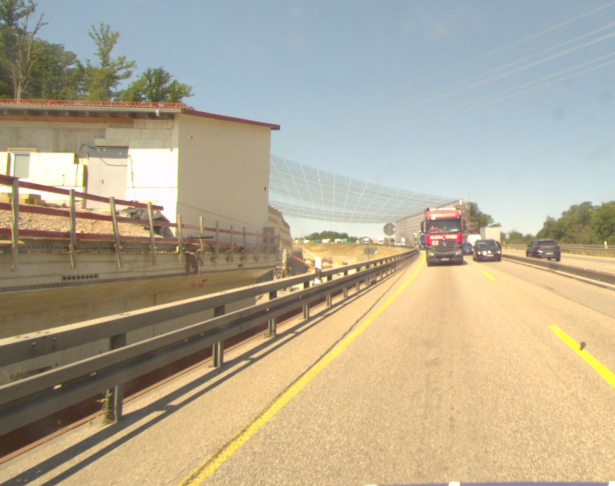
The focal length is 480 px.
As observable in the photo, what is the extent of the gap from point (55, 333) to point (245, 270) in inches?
390

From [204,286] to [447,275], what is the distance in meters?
10.6

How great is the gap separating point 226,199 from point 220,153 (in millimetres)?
2059

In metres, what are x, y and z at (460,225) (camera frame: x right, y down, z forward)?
(10.34, -1.14, 30.54)

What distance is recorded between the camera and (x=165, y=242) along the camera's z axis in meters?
17.7

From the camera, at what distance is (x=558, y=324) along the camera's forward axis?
322 inches

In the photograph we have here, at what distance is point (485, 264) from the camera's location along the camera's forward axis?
29.0 metres

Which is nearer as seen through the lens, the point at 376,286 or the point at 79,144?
the point at 376,286

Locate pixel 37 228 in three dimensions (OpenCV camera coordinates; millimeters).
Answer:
(-6613, -349, 15321)

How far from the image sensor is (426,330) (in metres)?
8.77

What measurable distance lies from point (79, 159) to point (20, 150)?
2.09 meters

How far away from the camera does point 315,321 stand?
1115 centimetres

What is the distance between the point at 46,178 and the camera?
20759 millimetres

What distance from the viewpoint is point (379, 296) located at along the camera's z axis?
15.0 m

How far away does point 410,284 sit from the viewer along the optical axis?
18.3 metres

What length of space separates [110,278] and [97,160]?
6.90 metres

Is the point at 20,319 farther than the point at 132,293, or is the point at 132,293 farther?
the point at 132,293

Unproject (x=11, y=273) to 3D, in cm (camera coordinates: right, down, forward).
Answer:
(-568, 64, 1215)

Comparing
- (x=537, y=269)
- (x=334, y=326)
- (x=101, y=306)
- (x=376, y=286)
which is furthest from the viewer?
(x=537, y=269)

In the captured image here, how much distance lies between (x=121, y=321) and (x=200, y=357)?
1270 centimetres

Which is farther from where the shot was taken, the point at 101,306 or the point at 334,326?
the point at 101,306

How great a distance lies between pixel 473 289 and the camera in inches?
596

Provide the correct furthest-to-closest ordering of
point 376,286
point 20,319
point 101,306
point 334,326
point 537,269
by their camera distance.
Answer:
1. point 537,269
2. point 376,286
3. point 101,306
4. point 20,319
5. point 334,326
